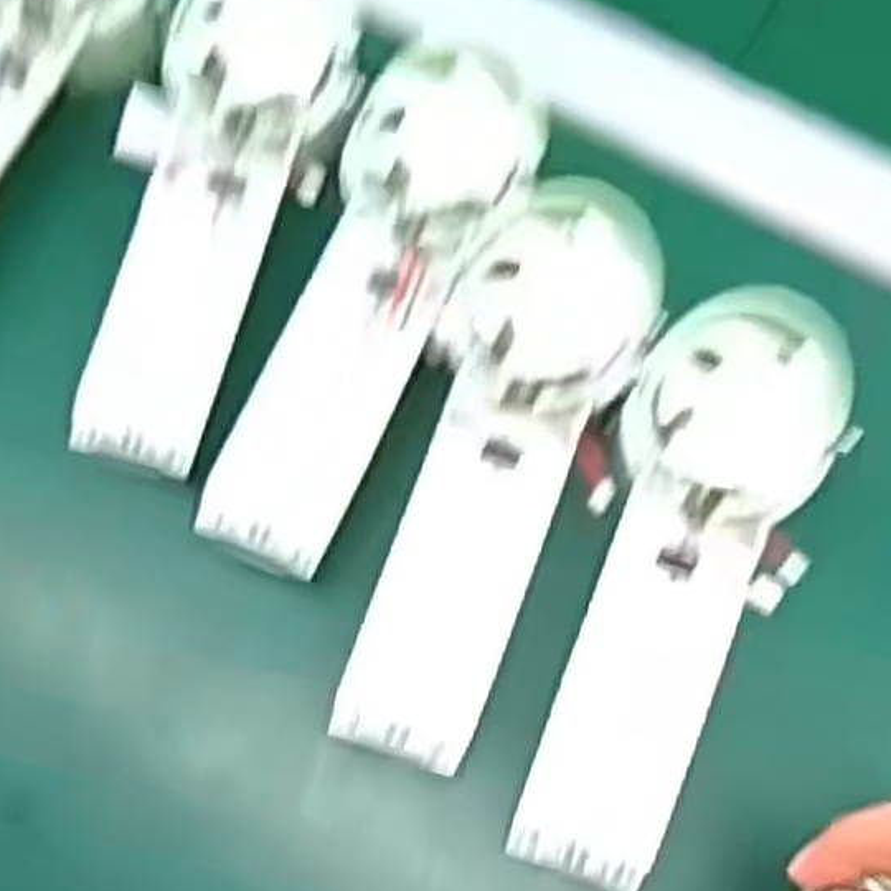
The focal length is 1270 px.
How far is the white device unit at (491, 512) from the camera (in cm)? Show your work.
Edges: (611, 186), (360, 745)
True size ≈ 19.0 cm
Apparent size = √((611 − 360)² + (745 − 186)²) = 613 px
Depth = focal length × true size ÷ apparent size = 1270 × 19.0 ÷ 613 = 39.4 cm
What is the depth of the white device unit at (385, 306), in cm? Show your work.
Edges: (490, 55), (242, 555)
True size ≈ 17.8 cm
Apparent size = √((490 − 242)² + (555 − 55)²) = 558 px
Depth = focal length × true size ÷ apparent size = 1270 × 17.8 ÷ 558 = 40.5 cm
